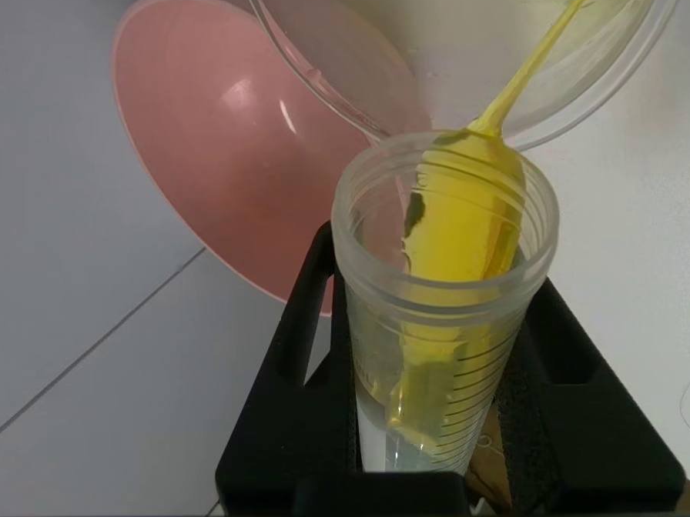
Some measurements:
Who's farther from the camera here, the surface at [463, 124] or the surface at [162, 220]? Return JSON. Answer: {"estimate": "surface at [162, 220]"}
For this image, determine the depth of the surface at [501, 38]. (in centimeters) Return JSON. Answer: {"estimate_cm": 18.8}
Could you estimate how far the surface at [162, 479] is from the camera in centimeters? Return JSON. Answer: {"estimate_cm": 52.1}
